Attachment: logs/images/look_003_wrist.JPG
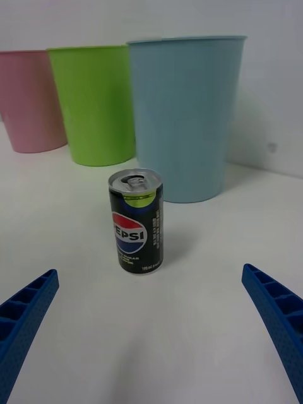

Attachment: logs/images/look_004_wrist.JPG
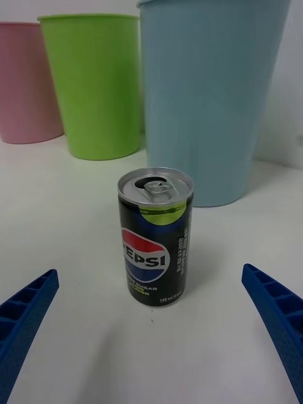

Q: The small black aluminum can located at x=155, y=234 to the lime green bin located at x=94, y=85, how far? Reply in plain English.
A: Straight-line distance, the small black aluminum can located at x=155, y=234 to the lime green bin located at x=94, y=85: 0.321m.
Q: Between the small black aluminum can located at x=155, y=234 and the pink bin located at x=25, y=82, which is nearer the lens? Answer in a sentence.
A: Of the two, the pink bin located at x=25, y=82 and the small black aluminum can located at x=155, y=234, the one nearest the camera is the small black aluminum can.
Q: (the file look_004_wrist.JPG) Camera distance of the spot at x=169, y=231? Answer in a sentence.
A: Along the camera's viewing axis, the spot at x=169, y=231 is 0.163m out.
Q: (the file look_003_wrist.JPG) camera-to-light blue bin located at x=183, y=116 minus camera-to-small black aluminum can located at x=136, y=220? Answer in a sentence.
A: The difference in camera distance, the light blue bin located at x=183, y=116 minus the small black aluminum can located at x=136, y=220, is 0.090m.
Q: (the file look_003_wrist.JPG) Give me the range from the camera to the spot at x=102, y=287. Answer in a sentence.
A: Looking through the camera, the spot at x=102, y=287 is about 0.257m away.
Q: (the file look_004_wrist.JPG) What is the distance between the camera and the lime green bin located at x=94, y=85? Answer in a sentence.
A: From the lens, the lime green bin located at x=94, y=85 is about 0.390m away.
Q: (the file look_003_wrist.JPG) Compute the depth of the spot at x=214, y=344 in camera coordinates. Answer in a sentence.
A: The depth of the spot at x=214, y=344 is 0.202m.
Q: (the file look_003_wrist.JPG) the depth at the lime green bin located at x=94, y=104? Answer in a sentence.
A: The depth of the lime green bin located at x=94, y=104 is 0.465m.
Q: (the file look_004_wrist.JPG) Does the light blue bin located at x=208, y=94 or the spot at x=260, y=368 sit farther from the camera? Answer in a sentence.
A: Ranking the light blue bin located at x=208, y=94 and the spot at x=260, y=368 by depth, the farther comes out as the light blue bin located at x=208, y=94.
